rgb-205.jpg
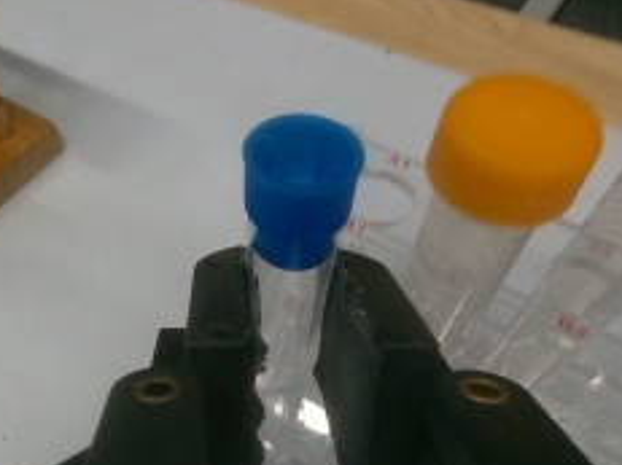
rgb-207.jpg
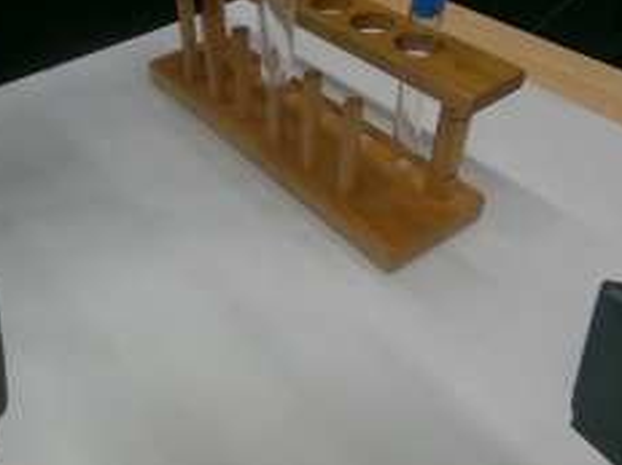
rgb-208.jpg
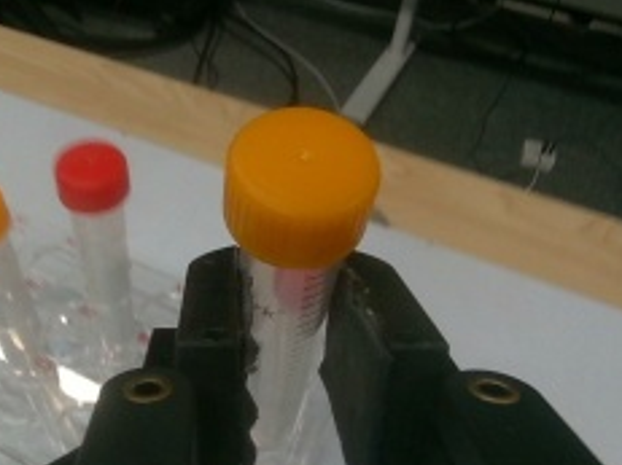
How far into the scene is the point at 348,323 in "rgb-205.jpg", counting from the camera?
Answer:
8.6 centimetres
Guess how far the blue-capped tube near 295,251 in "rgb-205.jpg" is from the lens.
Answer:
7.1 centimetres
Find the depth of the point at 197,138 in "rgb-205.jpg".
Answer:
25.3 centimetres
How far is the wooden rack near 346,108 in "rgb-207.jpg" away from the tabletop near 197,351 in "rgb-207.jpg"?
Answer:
12.8 centimetres
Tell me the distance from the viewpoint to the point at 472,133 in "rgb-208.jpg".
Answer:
152.5 centimetres
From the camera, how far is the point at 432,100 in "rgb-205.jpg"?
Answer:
27.7 centimetres
